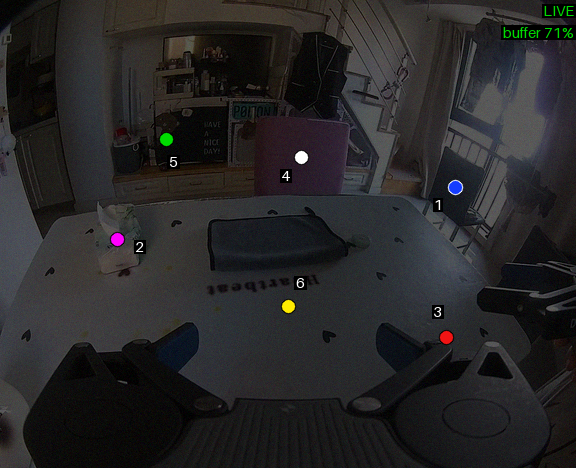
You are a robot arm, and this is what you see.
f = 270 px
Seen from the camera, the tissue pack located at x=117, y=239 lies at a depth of 0.46 m.
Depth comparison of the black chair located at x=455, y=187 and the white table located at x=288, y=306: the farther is the black chair.
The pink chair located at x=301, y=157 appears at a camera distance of 1.97 m.
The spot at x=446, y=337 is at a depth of 0.46 m.
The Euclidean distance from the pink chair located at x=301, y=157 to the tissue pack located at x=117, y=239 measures 1.76 m.
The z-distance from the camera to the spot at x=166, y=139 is 1.88 m.
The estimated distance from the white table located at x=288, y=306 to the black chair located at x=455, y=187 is 1.74 m.
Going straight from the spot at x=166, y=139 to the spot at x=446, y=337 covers 2.25 m.
